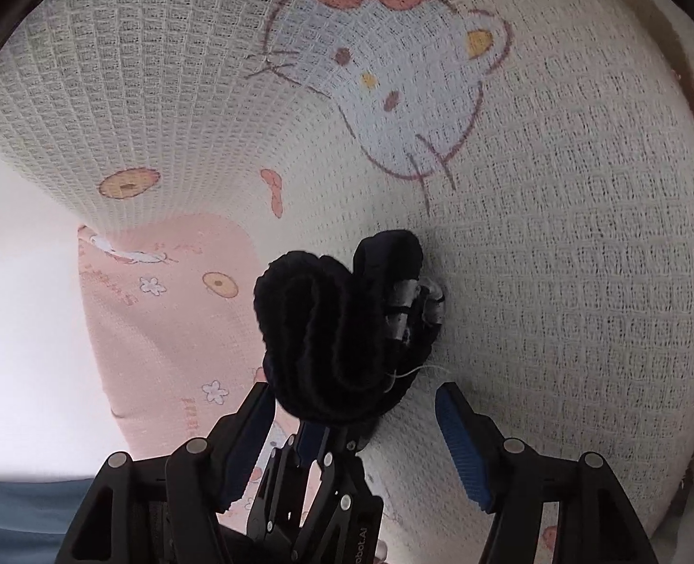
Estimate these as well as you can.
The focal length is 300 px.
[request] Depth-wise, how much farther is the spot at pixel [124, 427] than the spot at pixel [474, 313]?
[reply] The spot at pixel [124, 427] sits 305 mm further back.
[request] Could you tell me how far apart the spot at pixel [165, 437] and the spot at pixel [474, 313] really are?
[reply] It comes to 588 mm.
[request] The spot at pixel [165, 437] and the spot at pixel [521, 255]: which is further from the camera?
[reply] The more distant is the spot at pixel [165, 437].
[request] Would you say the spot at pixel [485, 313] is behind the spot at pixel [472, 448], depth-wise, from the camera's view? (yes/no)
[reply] Yes.
